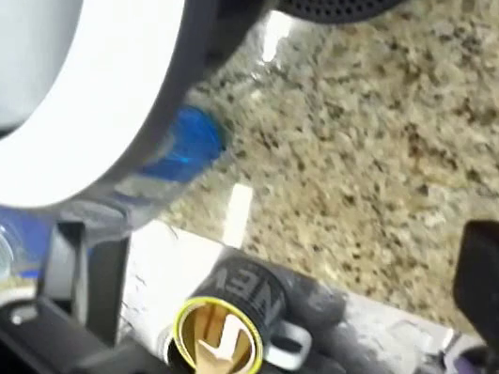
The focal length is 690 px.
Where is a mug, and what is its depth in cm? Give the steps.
Location: (241, 296)
Opposite edges: (196, 290), (293, 369)
Size in pixels = √((293 − 196)² + (369 − 290)²) = 125 px
Actual size ≈ 12.1 cm
Distance = focal length × actual size / size in pixels = 690 × 12.1 / 125 = 66.8 cm
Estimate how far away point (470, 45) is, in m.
0.41
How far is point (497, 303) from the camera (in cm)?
14.3
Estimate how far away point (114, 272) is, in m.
0.79
